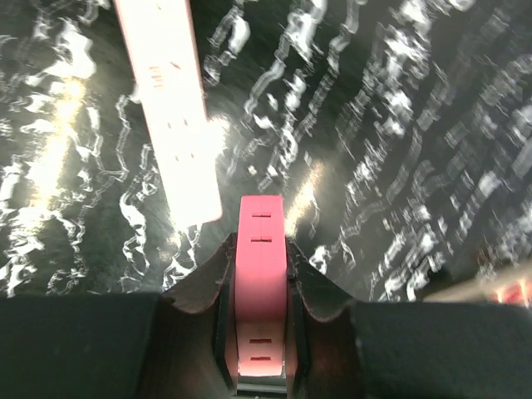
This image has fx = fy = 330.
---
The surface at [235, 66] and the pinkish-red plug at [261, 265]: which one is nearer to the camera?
The pinkish-red plug at [261, 265]
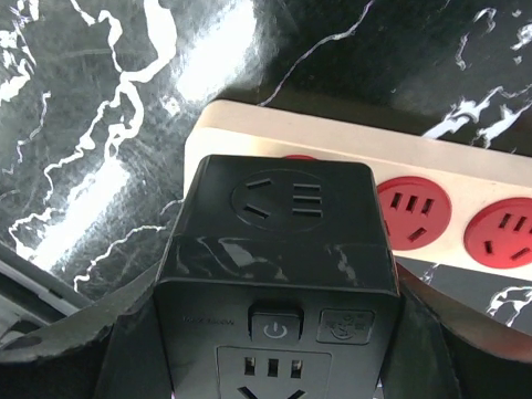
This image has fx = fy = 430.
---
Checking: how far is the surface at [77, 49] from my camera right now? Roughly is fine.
188mm
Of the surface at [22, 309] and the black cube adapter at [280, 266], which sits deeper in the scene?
The surface at [22, 309]
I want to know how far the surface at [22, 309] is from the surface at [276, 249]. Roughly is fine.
258mm
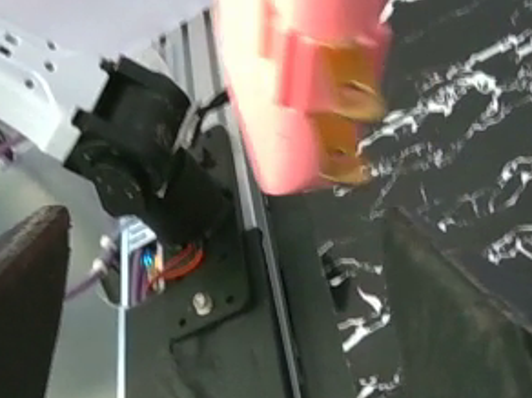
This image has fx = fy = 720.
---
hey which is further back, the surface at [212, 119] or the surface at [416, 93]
The surface at [212, 119]
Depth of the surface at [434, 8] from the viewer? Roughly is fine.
583mm
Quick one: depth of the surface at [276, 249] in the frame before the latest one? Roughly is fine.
108mm
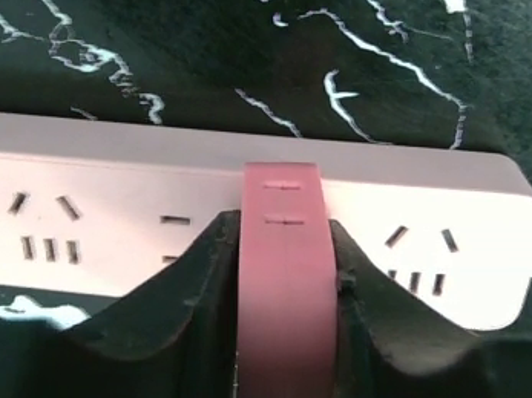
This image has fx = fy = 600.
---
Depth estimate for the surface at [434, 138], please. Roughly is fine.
165mm
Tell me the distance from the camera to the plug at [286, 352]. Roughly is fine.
99mm
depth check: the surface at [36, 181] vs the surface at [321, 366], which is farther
The surface at [36, 181]
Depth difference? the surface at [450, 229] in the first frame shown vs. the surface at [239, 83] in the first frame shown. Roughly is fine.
146mm
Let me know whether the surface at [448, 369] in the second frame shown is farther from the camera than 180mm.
No
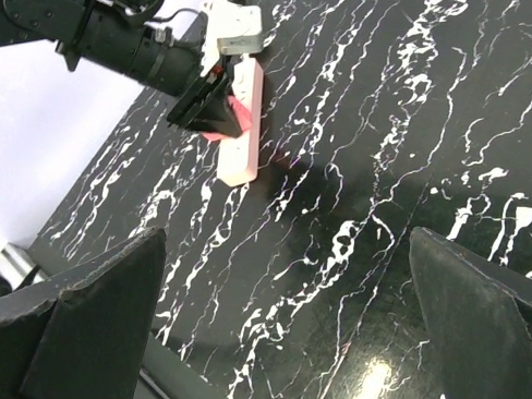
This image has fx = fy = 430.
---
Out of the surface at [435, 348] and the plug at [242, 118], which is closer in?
The surface at [435, 348]
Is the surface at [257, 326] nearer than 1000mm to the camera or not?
Yes
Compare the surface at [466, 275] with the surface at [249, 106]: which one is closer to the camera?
The surface at [466, 275]
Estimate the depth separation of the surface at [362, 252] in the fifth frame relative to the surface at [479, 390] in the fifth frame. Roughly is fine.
306mm
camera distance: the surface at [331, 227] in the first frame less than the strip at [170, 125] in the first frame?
No
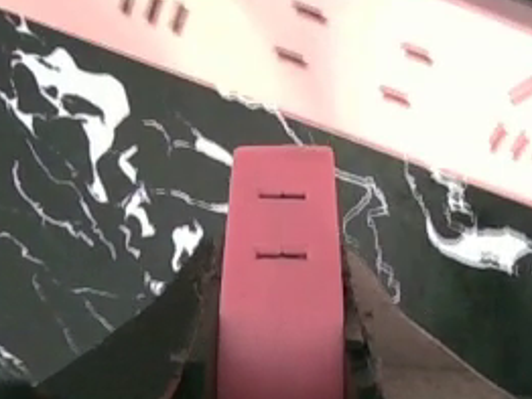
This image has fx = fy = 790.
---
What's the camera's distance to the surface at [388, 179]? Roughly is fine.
248mm
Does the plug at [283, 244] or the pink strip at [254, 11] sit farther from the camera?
The pink strip
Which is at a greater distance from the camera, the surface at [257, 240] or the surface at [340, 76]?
The surface at [340, 76]
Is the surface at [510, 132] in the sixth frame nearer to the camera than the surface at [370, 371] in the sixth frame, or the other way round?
The surface at [370, 371] in the sixth frame
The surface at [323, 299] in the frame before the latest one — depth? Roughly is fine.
399mm
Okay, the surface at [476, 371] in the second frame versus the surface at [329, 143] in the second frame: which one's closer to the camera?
The surface at [476, 371] in the second frame
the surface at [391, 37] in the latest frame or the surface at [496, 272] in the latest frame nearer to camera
The surface at [391, 37] in the latest frame
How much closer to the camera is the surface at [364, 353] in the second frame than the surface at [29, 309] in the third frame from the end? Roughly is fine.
109mm
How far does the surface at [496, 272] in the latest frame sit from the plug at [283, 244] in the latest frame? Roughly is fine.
166mm
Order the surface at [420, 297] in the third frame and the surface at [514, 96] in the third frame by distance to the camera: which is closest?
The surface at [420, 297] in the third frame
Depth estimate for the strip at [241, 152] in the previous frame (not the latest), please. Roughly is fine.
519mm
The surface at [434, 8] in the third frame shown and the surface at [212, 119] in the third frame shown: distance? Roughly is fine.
218mm
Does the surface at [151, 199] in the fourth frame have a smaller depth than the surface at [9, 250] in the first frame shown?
Yes
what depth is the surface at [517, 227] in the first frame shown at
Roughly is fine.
470mm
